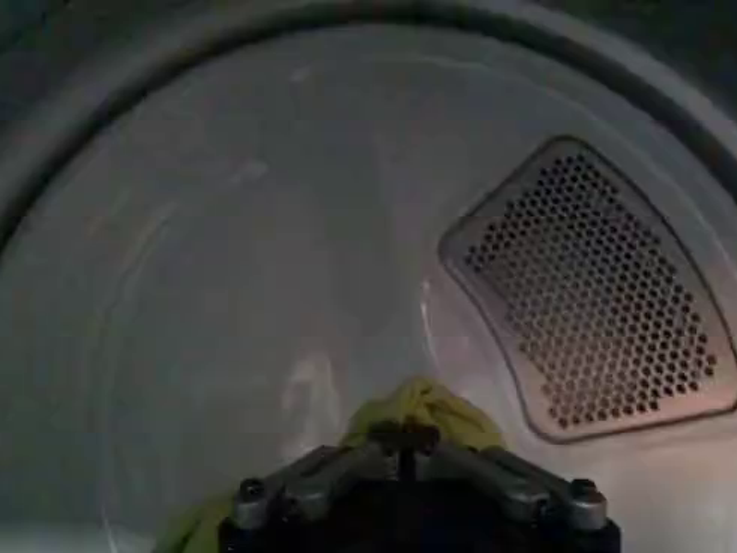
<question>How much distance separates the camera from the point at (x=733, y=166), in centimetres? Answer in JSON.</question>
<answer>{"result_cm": 37.6}</answer>
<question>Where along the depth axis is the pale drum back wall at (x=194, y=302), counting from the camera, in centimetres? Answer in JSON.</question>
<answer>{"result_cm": 38.4}</answer>
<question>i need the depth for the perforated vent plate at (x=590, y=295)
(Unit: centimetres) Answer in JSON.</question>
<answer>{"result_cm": 38.1}</answer>
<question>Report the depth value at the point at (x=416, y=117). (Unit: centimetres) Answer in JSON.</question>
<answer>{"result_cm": 41.0}</answer>
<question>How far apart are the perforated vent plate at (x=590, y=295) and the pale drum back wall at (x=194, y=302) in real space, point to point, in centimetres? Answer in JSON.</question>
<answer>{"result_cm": 30.7}</answer>
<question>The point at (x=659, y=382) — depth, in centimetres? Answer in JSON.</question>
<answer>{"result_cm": 36.4}</answer>
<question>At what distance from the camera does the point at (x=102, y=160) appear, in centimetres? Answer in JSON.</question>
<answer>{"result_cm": 38.6}</answer>
